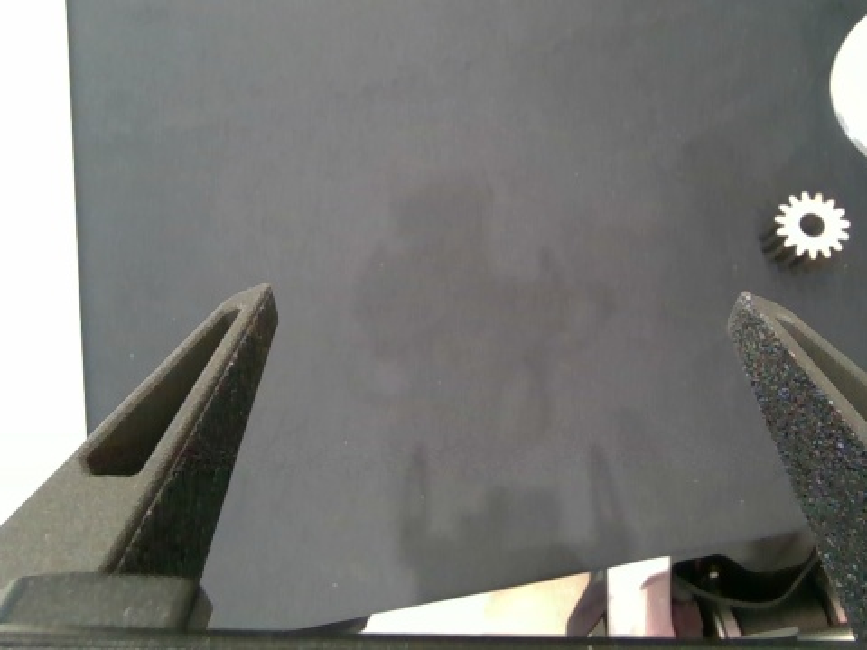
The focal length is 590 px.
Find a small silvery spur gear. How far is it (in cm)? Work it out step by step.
Position in the image: (806, 233)
Edges: (778, 215), (839, 250)
Size in the image = sqrt((839 - 778)**2 + (250 - 215)**2) = 70 px
Physical size ~ 4.0 cm
Depth = focal length * physical size / size in the image = 590 * 4.0 / 70 = 33.7 cm
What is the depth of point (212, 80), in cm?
43.3
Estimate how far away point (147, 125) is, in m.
0.43
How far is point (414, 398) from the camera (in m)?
0.37
